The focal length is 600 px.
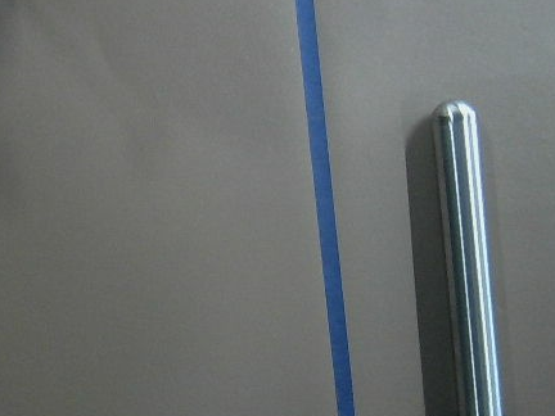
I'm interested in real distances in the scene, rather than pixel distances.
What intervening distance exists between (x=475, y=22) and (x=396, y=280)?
14.9cm

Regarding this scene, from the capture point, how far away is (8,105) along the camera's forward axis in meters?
0.319

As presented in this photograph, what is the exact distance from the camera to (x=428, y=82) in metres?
0.329

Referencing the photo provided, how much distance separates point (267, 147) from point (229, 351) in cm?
11.7

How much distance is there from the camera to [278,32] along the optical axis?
0.321 m

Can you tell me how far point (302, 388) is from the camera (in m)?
0.346

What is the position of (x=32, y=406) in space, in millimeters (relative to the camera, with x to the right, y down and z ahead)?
(-138, 112, 339)

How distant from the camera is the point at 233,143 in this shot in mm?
327

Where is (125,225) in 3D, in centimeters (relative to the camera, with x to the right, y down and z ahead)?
(-8.4, 1.0, 33.0)

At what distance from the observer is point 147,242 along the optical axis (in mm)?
331

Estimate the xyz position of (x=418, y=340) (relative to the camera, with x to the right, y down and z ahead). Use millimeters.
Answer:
(80, 75, 346)

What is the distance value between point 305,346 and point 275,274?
45mm

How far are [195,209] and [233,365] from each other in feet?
0.299

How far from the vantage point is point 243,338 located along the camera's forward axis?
341 mm

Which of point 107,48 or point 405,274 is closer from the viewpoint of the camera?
point 107,48

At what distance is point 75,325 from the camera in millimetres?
335

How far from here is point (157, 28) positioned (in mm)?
318

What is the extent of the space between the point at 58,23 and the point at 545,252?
0.298 m

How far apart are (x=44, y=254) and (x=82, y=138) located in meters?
0.068
